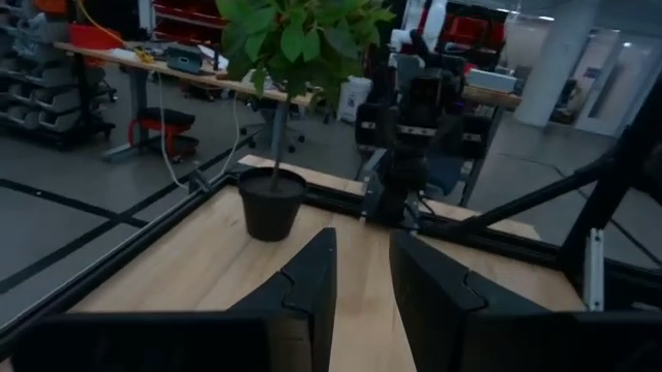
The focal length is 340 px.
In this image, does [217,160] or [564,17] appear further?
[564,17]

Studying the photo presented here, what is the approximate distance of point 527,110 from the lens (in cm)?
500.8

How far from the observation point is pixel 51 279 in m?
1.478

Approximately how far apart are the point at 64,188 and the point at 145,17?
1800 mm

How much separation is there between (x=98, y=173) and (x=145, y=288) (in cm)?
241.5

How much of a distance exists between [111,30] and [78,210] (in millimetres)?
1492

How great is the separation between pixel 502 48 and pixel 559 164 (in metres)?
1.702

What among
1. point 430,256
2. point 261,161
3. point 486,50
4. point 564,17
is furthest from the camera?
point 564,17

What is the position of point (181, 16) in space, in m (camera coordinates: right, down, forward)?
(-2.083, -2.382, 4.549)

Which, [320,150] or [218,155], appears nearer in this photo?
[218,155]

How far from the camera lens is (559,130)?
5.359 m

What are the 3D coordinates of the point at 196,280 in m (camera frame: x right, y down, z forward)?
(-0.197, 0.131, 0.478)

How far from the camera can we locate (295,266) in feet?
0.253

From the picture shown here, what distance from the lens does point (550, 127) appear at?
5.313 metres

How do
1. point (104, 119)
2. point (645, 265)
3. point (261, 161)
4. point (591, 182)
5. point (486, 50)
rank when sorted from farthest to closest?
1. point (486, 50)
2. point (104, 119)
3. point (645, 265)
4. point (261, 161)
5. point (591, 182)

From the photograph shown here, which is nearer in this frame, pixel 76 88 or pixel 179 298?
pixel 179 298

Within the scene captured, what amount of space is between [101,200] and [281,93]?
1319 mm

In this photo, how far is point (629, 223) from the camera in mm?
3183

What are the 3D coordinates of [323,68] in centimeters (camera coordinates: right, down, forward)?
(-1.2, -14.6, 40.3)

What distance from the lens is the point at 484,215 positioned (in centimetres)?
66.5

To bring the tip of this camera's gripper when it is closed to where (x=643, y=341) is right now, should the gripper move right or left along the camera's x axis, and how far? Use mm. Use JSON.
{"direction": "right", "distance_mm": 23}

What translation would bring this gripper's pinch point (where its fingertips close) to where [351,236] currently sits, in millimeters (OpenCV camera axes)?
(24, 72, 546)

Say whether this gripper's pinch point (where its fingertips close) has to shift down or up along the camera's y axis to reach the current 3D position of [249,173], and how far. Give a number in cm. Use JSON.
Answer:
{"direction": "up", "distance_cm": 4.9}

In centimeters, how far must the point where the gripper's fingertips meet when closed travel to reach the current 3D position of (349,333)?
37.4

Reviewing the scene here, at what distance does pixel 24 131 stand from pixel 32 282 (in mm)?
1825

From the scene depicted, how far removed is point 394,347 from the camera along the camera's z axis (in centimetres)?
43.5

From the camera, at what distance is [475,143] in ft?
1.554
